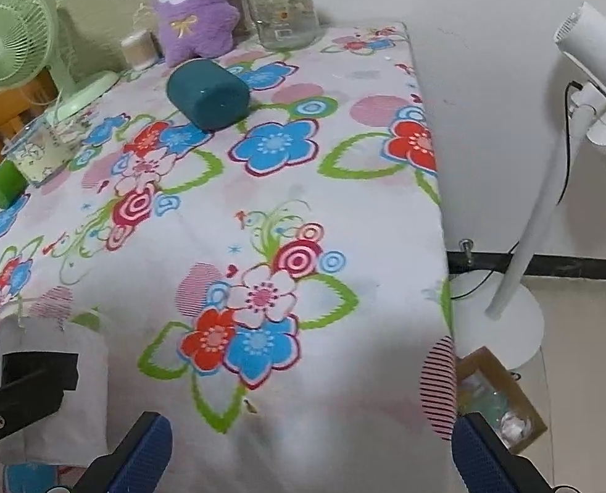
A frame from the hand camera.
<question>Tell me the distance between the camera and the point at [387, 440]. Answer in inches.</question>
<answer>approx. 6 inches</answer>
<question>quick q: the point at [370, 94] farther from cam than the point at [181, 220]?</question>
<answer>yep</answer>
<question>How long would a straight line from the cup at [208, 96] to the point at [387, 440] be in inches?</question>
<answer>approx. 13 inches</answer>
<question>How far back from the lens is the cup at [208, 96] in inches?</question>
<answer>approx. 13 inches</answer>
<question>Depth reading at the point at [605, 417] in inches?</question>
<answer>approx. 27 inches</answer>
